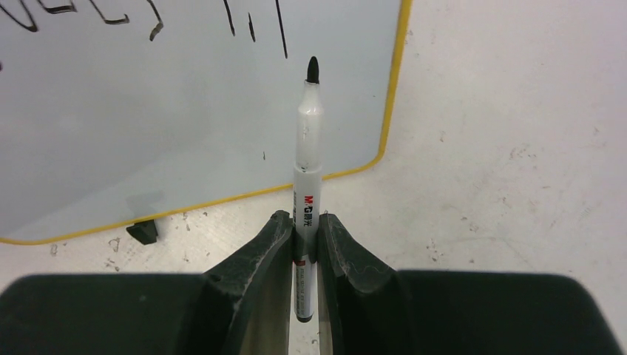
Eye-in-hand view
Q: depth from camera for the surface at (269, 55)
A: Approx. 179 millimeters.
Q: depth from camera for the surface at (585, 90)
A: Approx. 342 millimeters.
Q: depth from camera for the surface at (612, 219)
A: Approx. 346 millimeters.
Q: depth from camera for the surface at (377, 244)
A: Approx. 332 millimeters.
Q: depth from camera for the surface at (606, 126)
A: Approx. 344 millimeters.
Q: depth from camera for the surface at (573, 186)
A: Approx. 343 millimeters.
